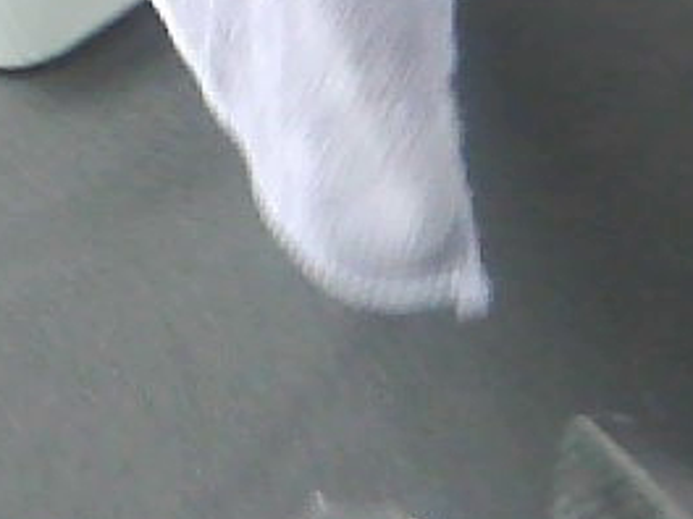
How far away from the viewer does the spot at pixel (82, 95) sit?
Answer: 569 millimetres
Kindly provide the distance between the spot at pixel (290, 352) and the spot at pixel (686, 360).
Answer: 129 millimetres
Say the depth of the spot at pixel (290, 352).
Answer: 460 millimetres
